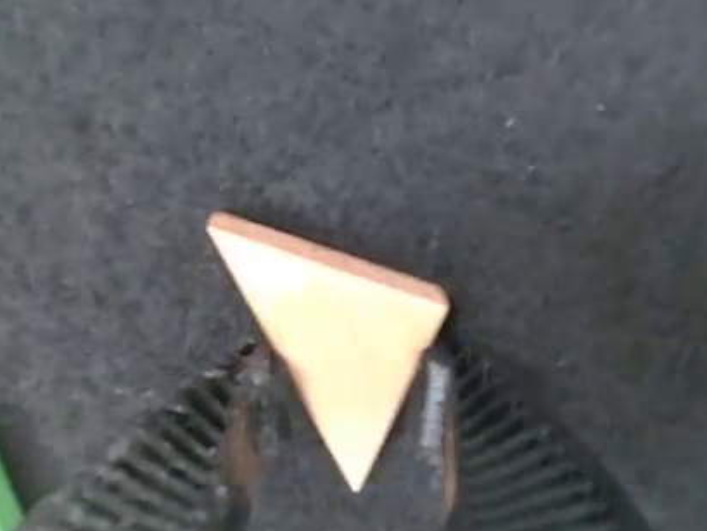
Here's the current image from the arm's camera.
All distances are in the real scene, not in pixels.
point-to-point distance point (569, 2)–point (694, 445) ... 7 centimetres
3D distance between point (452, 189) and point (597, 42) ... 3 centimetres
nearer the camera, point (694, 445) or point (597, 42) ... Point (597, 42)
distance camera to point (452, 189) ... 11 centimetres
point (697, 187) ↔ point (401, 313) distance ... 4 centimetres
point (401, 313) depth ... 11 centimetres
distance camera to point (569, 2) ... 10 centimetres
